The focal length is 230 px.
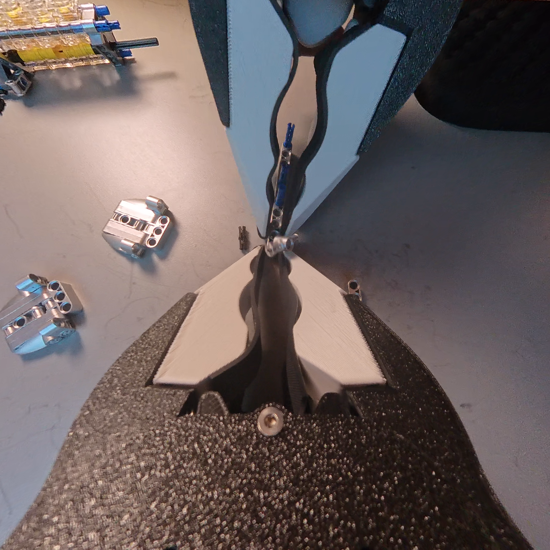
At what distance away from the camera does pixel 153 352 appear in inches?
2.84

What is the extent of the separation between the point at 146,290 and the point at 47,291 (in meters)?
0.056

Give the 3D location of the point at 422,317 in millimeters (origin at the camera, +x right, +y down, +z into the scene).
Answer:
(93, 27, 145)

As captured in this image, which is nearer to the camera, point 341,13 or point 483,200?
point 341,13

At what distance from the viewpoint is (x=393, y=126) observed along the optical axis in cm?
18.5

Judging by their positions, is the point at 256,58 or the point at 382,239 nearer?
the point at 256,58

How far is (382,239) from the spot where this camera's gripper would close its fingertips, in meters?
0.075

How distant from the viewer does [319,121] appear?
0.353 ft

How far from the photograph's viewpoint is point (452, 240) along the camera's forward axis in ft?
0.523

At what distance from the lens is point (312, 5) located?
0.091 meters

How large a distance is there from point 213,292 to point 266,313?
0.053 metres

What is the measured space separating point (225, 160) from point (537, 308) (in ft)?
0.763

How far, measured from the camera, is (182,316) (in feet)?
0.280

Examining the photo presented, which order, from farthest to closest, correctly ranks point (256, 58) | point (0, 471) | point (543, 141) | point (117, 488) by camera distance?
1. point (543, 141)
2. point (0, 471)
3. point (256, 58)
4. point (117, 488)

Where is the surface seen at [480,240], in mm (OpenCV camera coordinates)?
(142, -24, 160)

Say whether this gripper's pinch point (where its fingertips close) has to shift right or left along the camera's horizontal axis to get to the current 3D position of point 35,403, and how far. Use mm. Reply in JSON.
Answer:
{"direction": "left", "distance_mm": 133}

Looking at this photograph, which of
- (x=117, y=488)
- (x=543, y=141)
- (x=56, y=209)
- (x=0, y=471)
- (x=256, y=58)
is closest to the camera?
(x=117, y=488)

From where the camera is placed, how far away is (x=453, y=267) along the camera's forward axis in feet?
0.506

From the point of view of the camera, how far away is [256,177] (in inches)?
4.66

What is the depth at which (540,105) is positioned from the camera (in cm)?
17.2

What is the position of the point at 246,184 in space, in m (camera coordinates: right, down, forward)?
(-0.015, -0.049, 0.125)

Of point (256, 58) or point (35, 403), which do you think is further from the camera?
point (35, 403)

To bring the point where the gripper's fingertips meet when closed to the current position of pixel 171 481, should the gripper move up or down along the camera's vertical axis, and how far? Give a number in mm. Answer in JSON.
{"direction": "down", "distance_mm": 53}

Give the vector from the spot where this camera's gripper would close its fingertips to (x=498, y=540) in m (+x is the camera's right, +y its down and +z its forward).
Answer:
(0.039, 0.060, -0.113)

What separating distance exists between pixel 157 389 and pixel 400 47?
140 mm

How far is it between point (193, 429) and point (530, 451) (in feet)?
0.607

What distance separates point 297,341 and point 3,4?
28.5 cm
